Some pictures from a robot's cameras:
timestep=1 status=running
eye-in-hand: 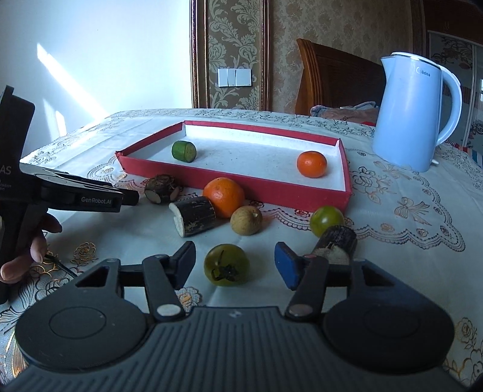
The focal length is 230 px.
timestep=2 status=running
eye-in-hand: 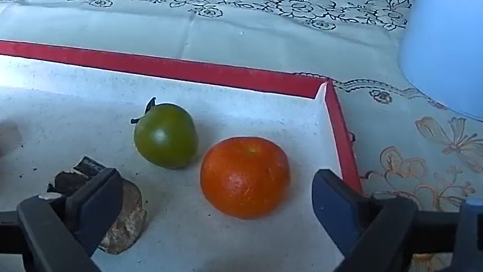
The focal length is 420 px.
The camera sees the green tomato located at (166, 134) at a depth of 214 millimetres.
